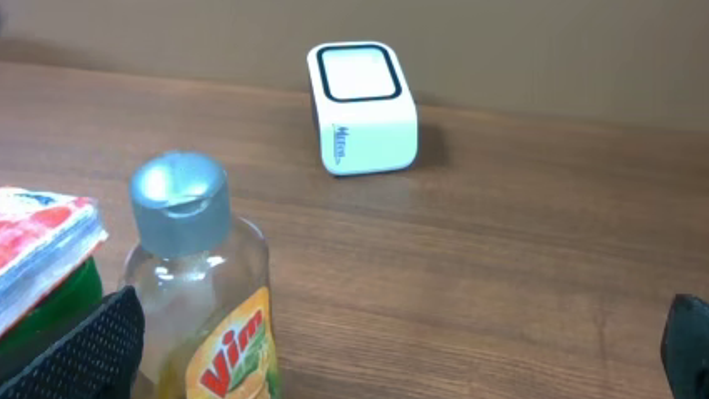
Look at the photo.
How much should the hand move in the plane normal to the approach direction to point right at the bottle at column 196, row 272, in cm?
left: 7.2 cm, down: 5.3 cm
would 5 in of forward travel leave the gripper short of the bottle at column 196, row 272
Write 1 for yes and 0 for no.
0
